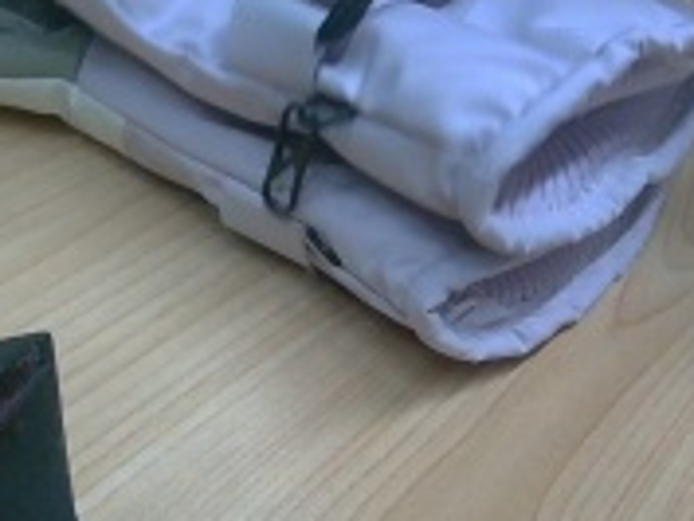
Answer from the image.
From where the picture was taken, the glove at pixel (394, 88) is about 0.166 metres away.
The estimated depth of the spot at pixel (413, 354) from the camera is 0.189 metres.
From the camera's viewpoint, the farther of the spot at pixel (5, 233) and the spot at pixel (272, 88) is the spot at pixel (5, 233).
